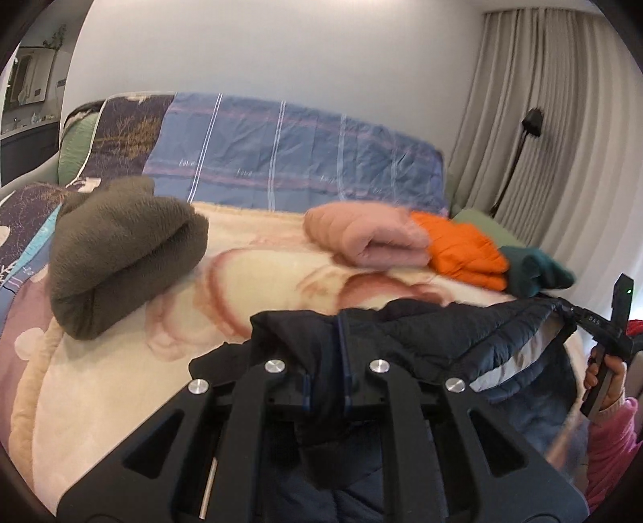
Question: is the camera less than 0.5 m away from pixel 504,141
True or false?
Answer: False.

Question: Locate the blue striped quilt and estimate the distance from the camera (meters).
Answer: 302,157, 1.054 m

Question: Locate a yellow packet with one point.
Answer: I don't see any yellow packet in this image.

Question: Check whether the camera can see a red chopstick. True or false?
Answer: False.

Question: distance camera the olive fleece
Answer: 0.224 m.

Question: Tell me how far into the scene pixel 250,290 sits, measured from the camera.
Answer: 0.341 m.

